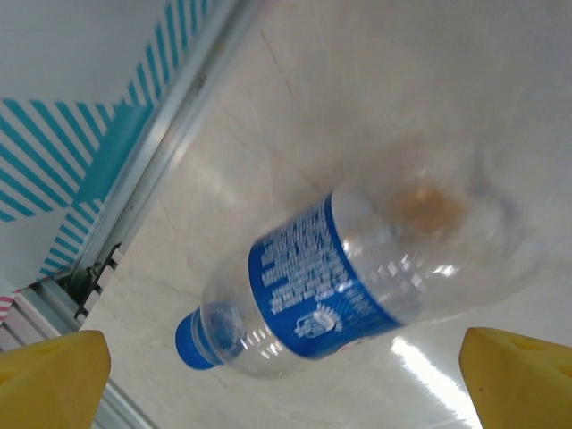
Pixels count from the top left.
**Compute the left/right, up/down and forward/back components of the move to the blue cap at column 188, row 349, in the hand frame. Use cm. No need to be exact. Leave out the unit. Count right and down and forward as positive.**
(-5, 6, 5)

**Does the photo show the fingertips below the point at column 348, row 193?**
yes

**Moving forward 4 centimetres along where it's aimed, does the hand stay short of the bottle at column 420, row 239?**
yes

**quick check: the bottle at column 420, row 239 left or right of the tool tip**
right

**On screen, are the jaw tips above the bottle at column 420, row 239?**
no

